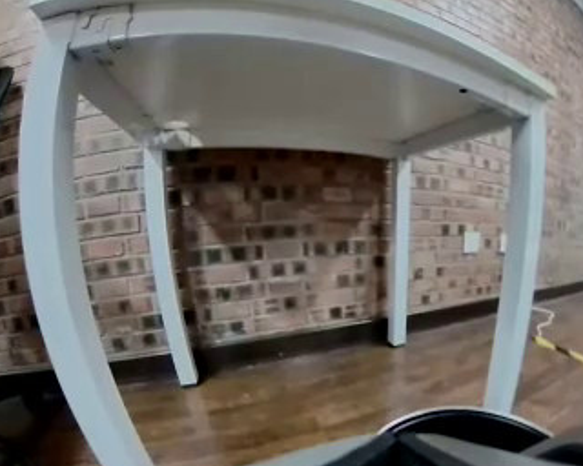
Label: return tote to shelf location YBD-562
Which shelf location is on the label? The shelf location on the label is YBD-562.
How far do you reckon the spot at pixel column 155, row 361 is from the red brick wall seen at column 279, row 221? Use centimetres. 56.8
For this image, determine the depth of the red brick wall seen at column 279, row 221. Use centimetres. 85.0
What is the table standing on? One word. Floor
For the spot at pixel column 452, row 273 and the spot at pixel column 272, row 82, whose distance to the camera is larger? spot at pixel column 452, row 273
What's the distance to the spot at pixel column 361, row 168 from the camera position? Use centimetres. 88.4
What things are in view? table, brick wall, wooden floor, wall outlets, cable
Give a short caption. Low view beneath a white table
